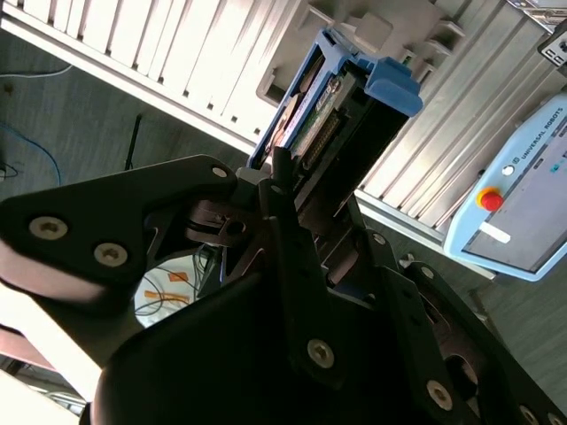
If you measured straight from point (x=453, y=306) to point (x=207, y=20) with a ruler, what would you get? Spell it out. forty-nine centimetres
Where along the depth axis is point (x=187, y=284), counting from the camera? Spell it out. one hundred sixty-three centimetres
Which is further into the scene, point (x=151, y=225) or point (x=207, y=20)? point (x=207, y=20)
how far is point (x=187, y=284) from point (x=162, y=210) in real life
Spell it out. one hundred sixty-three centimetres
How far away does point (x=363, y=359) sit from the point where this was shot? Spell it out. eight centimetres
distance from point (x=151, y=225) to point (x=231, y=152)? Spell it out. one hundred forty centimetres
